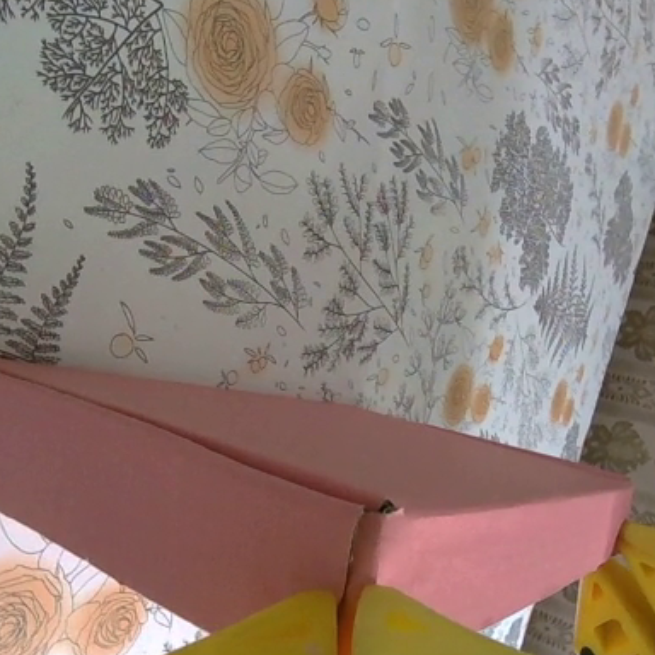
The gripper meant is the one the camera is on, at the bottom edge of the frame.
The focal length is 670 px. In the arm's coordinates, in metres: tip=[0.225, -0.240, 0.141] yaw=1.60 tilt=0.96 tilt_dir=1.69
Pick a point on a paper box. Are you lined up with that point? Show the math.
Paper box: pixel (226, 504)
Where the gripper would land if lowered straight down: (180, 546)
Gap right in the image ≈ 0.005 m
Gap up in the image ≈ 0.008 m
Image right, in the arm's axes = (cos(yaw), sin(yaw)) = (cos(1.60), sin(1.60)) = (-0.029, 1.000)
Image up, in the arm's axes = (-sin(yaw), cos(yaw)) = (-1.000, -0.029)
Move = gap right × image right + gap up × image up = 0.005 × (-0.029, 1.000) + 0.008 × (-1.000, -0.029) = (-0.008, 0.005) m
Goal = tip + move = (0.225, -0.240) + (-0.008, 0.005) = (0.217, -0.235) m
Distance to move = √((-0.008)² + 0.005²) = 0.009 m
Lined up (within 0.02 m)? 0.009 < 0.02, so yes
